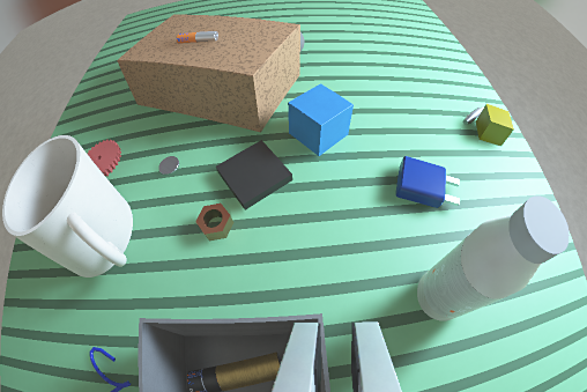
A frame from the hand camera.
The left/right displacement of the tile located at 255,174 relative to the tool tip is 7.0cm to the left.
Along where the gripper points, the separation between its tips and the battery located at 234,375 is 4.3cm.
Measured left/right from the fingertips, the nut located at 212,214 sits 10.2cm to the left.
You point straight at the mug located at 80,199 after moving 17.5cm to the left and 5.8cm up.
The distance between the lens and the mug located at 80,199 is 15.8cm.
